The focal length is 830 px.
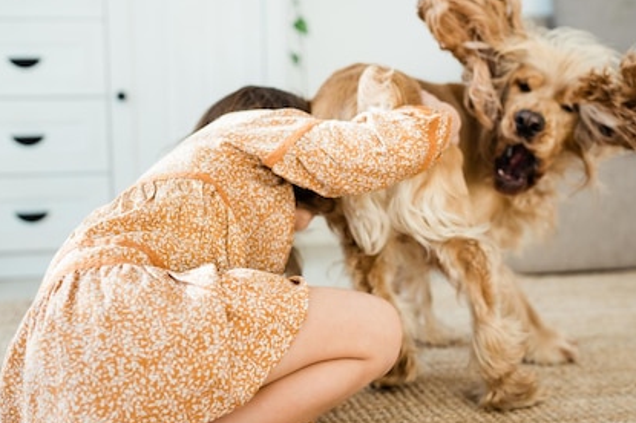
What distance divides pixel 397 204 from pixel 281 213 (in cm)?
24

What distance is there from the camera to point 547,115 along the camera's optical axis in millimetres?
1474

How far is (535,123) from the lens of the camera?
4.80 ft

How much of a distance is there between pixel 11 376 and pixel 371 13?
8.04 ft

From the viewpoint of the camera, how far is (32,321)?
37.5 inches

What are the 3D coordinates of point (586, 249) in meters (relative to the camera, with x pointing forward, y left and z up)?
(2.56, -0.82, -0.12)

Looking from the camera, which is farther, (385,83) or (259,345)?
(385,83)

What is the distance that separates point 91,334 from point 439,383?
800 mm

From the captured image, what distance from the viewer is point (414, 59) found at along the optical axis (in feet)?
10.5

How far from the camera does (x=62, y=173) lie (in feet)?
8.66

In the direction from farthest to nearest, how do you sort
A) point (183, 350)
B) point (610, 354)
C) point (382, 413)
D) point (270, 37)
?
point (270, 37) > point (610, 354) > point (382, 413) > point (183, 350)

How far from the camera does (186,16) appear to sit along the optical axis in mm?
2671

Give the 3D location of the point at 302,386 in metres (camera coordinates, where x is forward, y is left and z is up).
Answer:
(1.02, 0.02, -0.22)

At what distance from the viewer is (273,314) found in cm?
97

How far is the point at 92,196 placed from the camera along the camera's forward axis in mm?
2658

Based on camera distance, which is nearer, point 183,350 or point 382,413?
point 183,350

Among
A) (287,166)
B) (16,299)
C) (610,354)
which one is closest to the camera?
(287,166)

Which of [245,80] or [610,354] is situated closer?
[610,354]

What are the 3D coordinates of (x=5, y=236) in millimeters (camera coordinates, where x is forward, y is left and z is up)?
(2622, 981, -80)

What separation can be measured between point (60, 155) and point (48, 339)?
5.99 feet

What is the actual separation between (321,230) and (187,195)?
213cm

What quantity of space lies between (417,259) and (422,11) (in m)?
0.44

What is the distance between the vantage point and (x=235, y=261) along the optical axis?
1.09 metres
